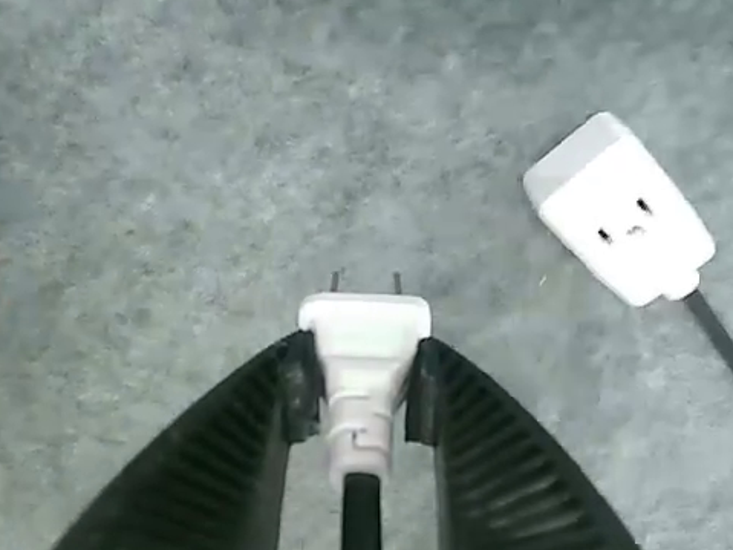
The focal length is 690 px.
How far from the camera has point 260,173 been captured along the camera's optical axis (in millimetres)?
190

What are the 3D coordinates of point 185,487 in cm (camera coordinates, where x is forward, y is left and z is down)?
(9.3, 2.3, 2.8)

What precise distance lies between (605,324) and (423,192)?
0.071 meters

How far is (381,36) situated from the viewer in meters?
0.172

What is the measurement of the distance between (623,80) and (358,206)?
0.078m

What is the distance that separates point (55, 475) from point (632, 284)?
0.199 metres

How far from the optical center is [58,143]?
189mm

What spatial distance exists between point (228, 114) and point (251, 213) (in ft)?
0.094

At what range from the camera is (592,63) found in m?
0.173

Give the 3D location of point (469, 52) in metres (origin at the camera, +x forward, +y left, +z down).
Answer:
(0.173, -0.026, -0.057)

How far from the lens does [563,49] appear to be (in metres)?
0.172

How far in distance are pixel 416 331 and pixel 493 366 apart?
0.091 metres

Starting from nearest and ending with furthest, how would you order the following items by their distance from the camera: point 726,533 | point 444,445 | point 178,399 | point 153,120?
1. point 444,445
2. point 153,120
3. point 178,399
4. point 726,533

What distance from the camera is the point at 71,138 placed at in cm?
18.8

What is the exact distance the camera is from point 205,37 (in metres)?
0.174

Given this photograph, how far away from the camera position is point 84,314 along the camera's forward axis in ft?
0.702

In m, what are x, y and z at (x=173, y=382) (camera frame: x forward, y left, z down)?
(0.224, 0.061, 0.034)

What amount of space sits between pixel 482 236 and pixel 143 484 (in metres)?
0.128

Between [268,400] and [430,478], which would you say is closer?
[268,400]

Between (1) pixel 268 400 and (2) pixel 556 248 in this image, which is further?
(2) pixel 556 248

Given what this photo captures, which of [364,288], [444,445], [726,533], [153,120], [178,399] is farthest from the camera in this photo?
[726,533]

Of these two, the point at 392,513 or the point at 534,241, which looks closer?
the point at 534,241

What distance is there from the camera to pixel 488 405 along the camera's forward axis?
111mm
